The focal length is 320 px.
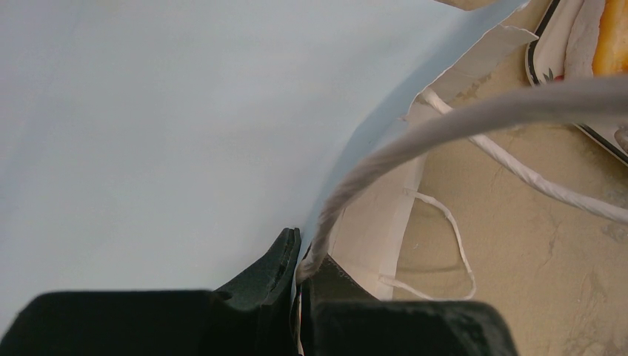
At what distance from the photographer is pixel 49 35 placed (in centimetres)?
25.6

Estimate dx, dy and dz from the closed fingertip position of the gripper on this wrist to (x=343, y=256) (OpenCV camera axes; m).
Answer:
(0.029, 0.042, 0.129)

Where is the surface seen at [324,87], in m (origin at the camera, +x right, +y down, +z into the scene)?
(0.006, -0.085, 0.287)

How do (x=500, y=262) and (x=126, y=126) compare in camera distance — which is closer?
(x=126, y=126)

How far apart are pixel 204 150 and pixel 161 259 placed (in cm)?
9.7

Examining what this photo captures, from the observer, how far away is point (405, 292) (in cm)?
28.9

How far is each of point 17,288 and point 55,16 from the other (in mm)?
215

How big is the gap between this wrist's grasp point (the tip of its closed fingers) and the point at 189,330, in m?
0.117

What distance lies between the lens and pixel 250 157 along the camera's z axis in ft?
0.913

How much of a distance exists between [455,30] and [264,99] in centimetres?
19.6

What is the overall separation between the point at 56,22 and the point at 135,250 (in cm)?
19.5

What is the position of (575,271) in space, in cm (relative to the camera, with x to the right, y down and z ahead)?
(26.5, 9.2, 32.6)

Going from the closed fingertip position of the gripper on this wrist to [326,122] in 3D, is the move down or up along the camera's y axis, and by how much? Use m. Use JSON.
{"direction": "up", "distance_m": 0.076}

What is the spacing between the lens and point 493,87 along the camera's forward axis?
0.322 metres

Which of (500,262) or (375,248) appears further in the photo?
(500,262)

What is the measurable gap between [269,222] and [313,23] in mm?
184

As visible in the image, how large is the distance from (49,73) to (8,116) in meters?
0.045

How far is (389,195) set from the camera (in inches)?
11.40

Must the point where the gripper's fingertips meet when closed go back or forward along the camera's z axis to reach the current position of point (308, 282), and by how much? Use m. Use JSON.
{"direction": "back", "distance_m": 0.063}

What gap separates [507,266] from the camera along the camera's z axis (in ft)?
1.022

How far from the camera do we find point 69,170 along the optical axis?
25.7 centimetres

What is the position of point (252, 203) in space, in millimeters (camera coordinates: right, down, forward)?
(-57, 19, 276)

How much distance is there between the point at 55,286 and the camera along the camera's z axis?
249mm

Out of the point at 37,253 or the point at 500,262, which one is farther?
the point at 500,262

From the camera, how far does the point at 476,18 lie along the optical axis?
311 millimetres
